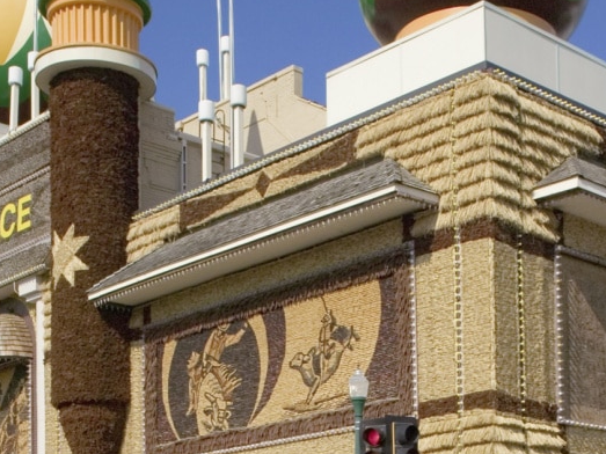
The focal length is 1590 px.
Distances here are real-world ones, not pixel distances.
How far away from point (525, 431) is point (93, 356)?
10827mm

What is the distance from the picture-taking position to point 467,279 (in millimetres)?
25012

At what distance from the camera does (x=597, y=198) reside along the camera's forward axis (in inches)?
1011

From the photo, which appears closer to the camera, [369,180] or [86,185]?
[369,180]

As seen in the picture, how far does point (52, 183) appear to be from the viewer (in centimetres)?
3361

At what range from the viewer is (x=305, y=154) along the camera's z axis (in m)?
29.5

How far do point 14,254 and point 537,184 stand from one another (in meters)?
13.9

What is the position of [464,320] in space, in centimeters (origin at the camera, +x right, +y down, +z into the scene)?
(254, 147, 2495)

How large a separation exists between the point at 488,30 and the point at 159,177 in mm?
8880

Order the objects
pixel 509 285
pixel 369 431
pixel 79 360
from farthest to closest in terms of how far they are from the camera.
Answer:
pixel 79 360 → pixel 509 285 → pixel 369 431

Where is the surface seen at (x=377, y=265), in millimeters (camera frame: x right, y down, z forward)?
(1259, 654, 26877)

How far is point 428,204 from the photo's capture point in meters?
25.7

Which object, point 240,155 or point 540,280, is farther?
point 240,155

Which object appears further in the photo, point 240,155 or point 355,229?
point 240,155

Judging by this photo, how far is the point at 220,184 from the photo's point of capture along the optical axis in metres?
31.3

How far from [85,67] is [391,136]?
29.2 feet

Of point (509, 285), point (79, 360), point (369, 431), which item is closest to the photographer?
point (369, 431)

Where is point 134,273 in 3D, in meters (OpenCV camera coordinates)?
(-3.21, 0.89, 30.81)

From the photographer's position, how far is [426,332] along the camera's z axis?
84.3 ft

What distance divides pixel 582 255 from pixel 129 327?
411 inches

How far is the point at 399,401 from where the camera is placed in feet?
85.9

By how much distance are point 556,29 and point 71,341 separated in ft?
38.8

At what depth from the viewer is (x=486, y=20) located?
29846 millimetres
